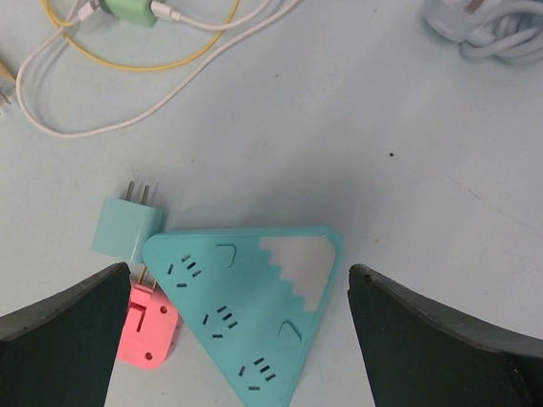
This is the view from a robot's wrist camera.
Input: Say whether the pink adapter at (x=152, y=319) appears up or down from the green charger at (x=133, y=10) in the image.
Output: down
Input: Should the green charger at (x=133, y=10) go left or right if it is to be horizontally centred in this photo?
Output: right
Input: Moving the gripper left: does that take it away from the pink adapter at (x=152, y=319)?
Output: nope
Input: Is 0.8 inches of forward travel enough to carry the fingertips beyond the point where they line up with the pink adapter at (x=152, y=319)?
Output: nope
